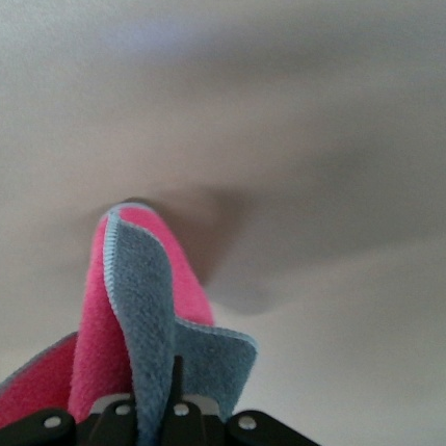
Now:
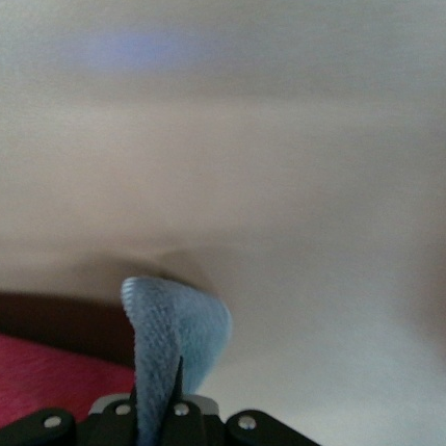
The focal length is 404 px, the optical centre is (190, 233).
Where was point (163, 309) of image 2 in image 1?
moved
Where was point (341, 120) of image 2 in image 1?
out of view
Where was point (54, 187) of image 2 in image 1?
out of view
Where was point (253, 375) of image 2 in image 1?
out of view
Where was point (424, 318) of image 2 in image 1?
out of view
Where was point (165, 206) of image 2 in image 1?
out of view
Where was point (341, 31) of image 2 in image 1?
out of view
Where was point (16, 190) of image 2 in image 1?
out of view
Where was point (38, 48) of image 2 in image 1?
out of view
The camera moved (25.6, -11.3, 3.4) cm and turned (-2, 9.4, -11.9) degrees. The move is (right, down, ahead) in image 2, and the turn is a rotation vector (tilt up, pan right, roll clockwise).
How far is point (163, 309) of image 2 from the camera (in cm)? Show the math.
Match in image 1: it moved, so can't triangulate
Depth by eye: about 13.6 cm
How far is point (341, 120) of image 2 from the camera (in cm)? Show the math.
Match in image 1: out of view, so can't triangulate
Depth by eye: about 15.5 cm
